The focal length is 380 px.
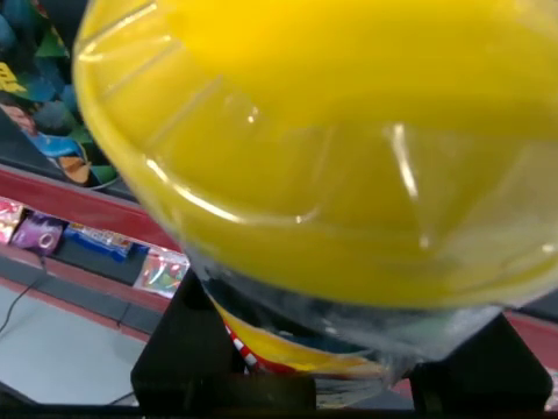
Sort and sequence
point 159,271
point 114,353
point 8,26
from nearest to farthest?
point 8,26, point 159,271, point 114,353

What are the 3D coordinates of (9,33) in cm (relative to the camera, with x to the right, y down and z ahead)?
(-16.6, -10.9, 24.2)

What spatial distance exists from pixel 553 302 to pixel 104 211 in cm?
38.3

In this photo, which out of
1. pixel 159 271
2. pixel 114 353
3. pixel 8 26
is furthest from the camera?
pixel 114 353

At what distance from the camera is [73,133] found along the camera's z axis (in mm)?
306

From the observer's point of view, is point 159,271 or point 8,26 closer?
point 8,26

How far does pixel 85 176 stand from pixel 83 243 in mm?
544

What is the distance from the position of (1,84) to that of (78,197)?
0.135 m

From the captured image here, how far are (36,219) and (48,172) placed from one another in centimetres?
57.2

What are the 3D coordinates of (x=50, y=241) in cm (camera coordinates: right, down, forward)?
(-48.9, 6.9, 83.4)

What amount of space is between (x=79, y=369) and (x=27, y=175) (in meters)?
1.014

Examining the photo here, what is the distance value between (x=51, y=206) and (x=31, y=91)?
0.163 m

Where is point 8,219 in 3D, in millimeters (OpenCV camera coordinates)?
(-607, 22, 878)

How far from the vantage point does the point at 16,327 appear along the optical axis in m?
1.263

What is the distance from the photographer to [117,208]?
36.3 centimetres

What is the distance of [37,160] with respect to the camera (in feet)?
1.312

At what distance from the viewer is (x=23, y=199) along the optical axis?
0.408 meters

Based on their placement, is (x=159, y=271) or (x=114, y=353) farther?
(x=114, y=353)

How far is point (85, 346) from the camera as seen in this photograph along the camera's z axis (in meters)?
1.207

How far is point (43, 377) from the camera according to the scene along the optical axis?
3.895 ft

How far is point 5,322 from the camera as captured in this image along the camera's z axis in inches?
50.24

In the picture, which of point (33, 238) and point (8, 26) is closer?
point (8, 26)

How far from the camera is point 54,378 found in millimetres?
1181
